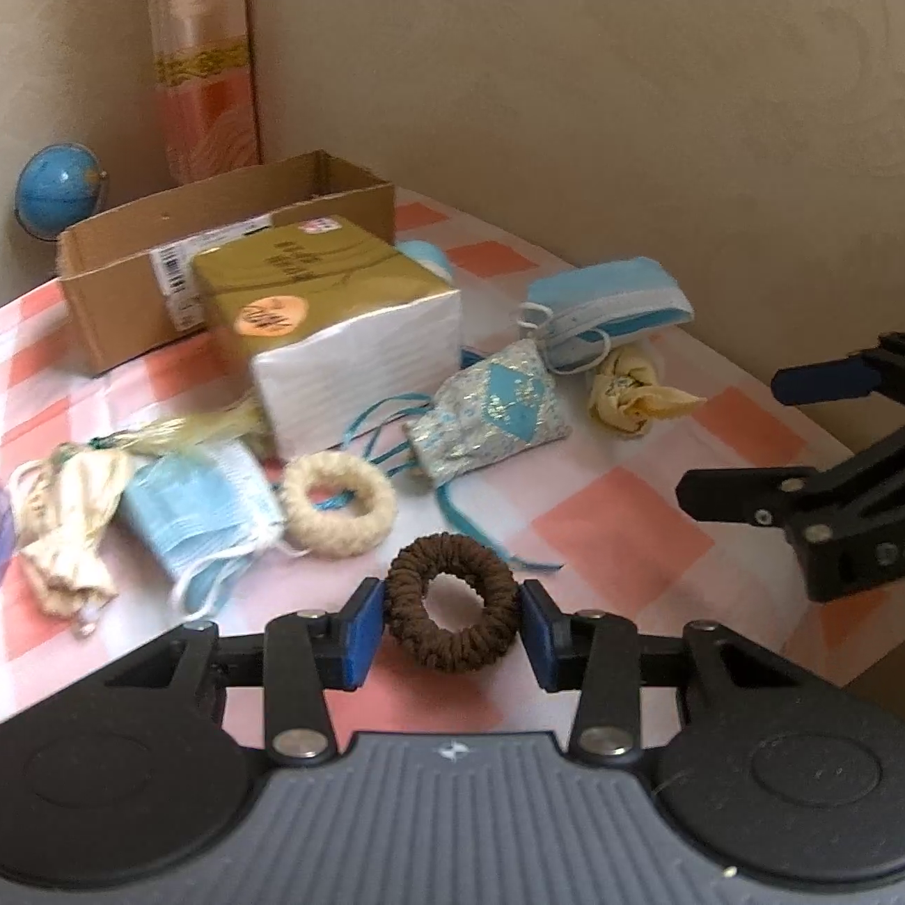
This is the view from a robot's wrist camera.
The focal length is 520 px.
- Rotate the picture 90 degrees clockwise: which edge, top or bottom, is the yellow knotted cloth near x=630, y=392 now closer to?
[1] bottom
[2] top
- 1
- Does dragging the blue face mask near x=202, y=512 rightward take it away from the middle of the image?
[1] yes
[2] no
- 2
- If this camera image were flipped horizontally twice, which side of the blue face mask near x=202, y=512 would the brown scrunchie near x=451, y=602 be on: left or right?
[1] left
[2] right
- 2
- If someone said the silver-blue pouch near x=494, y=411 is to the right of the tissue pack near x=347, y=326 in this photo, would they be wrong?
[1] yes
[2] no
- 2
